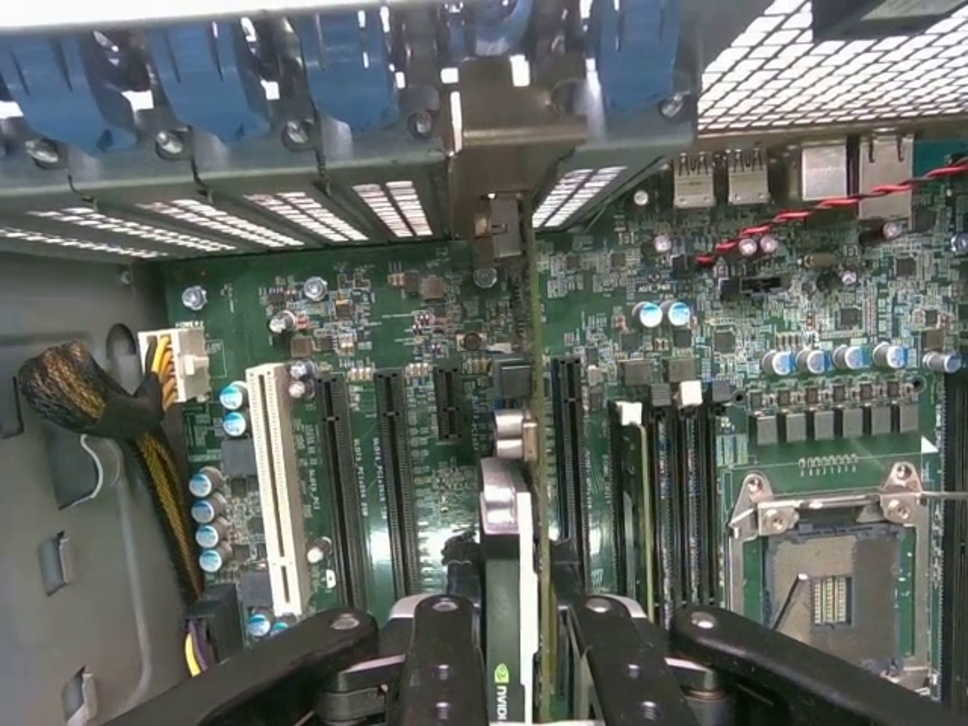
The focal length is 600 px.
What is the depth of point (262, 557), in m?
0.215
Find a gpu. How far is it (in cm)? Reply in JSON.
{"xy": [513, 530], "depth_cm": 12.4}
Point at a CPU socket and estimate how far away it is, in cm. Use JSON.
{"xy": [825, 561], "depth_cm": 22.0}
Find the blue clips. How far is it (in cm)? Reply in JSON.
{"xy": [350, 68], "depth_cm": 8.4}
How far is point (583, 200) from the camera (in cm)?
14.9
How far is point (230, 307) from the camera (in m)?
0.206
